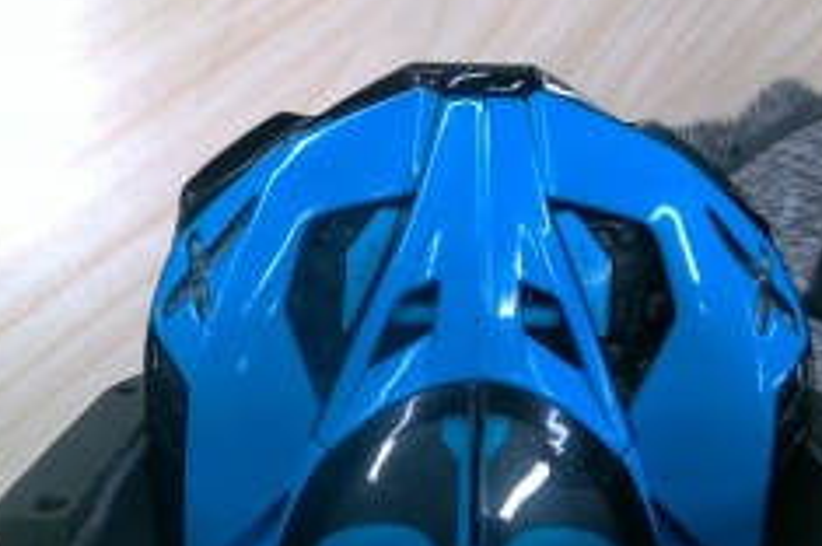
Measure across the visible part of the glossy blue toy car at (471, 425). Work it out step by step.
Physical size: about 6.1 cm
Edge pixels: (152, 425), (799, 425)
Apparent size = 799 - 152 = 647 px
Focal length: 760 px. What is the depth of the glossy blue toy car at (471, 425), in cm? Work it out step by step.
Distance from the camera = focal length * physical size / apparent size = 760 * 6.1 / 647 = 7.2 cm
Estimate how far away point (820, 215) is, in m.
0.188
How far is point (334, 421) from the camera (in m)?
0.068
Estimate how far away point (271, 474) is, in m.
0.069
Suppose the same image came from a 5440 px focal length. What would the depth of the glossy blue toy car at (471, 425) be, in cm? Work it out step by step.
Distance from the camera = focal length * physical size / apparent size = 5440 * 6.1 / 647 = 51.3 cm
